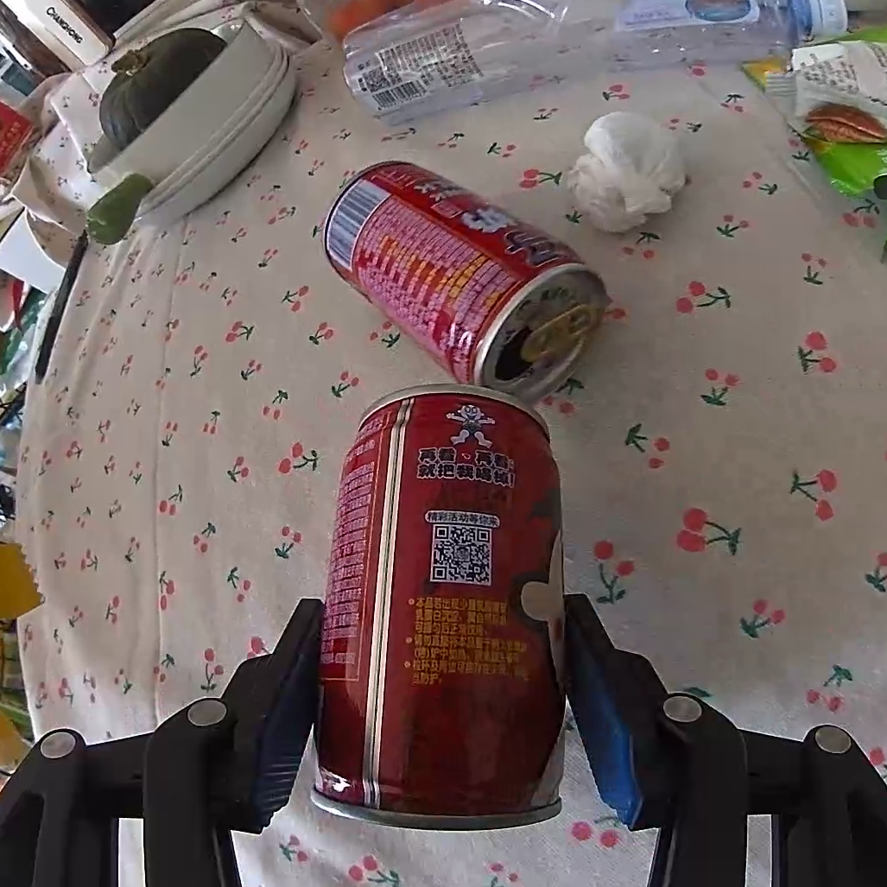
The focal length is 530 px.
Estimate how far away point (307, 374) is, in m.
0.209
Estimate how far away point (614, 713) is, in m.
0.076
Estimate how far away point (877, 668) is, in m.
0.099
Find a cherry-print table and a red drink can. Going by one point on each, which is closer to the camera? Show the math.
Cherry-print table: at (829, 557), depth ~ 11.4 cm
Red drink can: at (441, 601), depth ~ 9.1 cm
Compare the depths: 9.1 < 11.4
Closer: red drink can
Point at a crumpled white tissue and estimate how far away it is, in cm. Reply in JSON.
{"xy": [628, 168], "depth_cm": 14.4}
